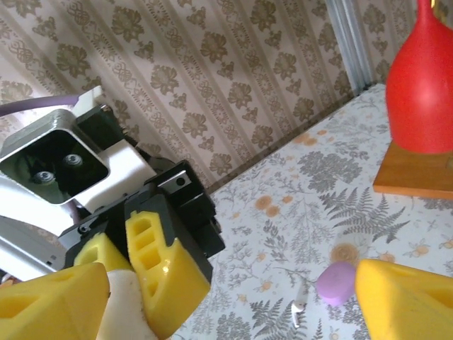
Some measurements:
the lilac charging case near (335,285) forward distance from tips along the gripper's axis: 0.19 m
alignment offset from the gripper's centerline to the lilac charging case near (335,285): right 0.14 m, down 0.22 m
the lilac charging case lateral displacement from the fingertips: right 0.14 m
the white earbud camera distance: 0.39 m
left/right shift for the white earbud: right 0.10 m
